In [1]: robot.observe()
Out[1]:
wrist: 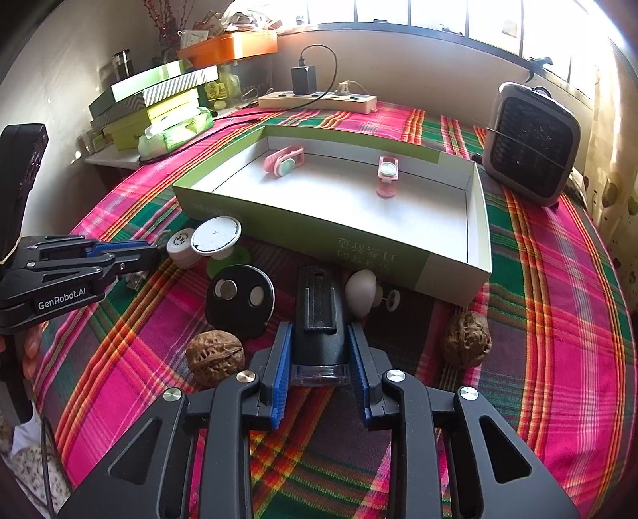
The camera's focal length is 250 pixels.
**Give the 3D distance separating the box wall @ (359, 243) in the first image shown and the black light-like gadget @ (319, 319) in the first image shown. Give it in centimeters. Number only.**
4.9

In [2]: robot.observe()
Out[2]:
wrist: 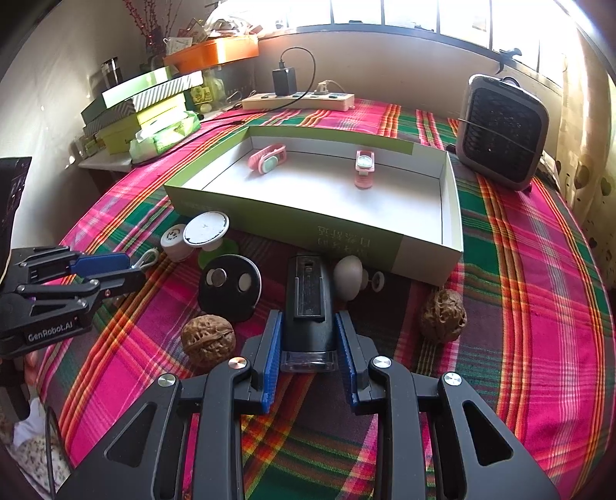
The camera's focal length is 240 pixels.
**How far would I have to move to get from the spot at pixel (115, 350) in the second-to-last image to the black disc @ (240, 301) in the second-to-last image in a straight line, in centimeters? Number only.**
10.9

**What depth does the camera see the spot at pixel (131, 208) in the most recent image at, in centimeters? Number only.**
24.0

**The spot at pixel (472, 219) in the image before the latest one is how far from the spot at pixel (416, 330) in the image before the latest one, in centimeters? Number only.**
10.6

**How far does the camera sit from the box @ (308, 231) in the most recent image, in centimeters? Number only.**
15.1

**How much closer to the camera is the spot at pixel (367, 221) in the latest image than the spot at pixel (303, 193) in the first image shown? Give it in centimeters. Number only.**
3.1

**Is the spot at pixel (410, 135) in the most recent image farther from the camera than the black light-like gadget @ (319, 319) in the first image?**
yes

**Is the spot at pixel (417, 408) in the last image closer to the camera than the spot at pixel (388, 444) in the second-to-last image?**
yes

